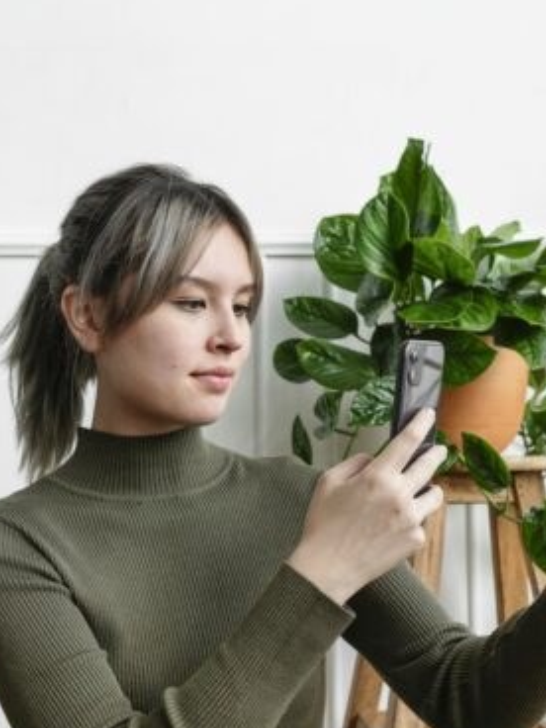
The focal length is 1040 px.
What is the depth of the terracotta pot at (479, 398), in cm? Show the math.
Edge pixels: (512, 349), (492, 448)
True size ~ 16.7 cm
Apparent size = sqrt((512 - 492)**2 + (448 - 349)**2) = 101 px
Depth = focal length * true size / apparent size = 1040 * 16.7 / 101 = 172.0 cm
